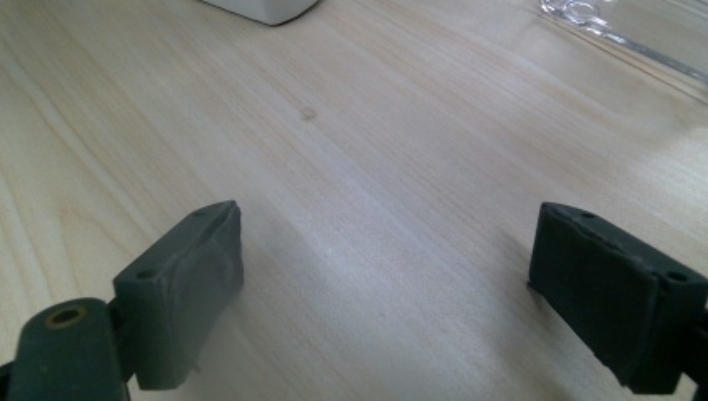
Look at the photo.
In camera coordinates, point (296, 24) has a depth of 155 millimetres.
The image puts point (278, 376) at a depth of 90 millimetres.
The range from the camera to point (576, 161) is 120 millimetres.
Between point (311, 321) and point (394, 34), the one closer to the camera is point (311, 321).
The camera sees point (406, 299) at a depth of 99 millimetres.
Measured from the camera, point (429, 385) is 89 millimetres away.
